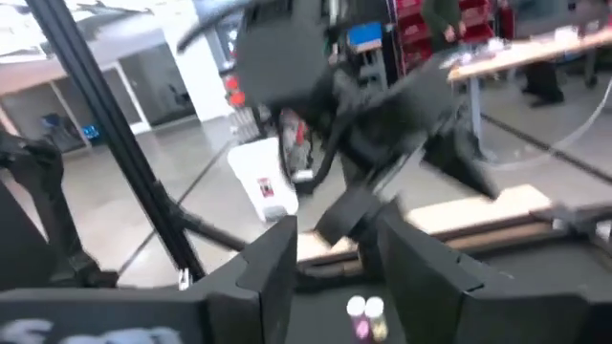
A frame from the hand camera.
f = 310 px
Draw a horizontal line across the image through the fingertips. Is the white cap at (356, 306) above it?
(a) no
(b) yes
a

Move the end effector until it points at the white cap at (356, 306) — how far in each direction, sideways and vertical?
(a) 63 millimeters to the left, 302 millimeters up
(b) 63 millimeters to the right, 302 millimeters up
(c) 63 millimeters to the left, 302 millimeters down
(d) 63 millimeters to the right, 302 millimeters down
d

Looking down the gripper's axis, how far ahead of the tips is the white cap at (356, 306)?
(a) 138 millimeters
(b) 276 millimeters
b

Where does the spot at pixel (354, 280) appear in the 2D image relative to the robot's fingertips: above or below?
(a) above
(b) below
b

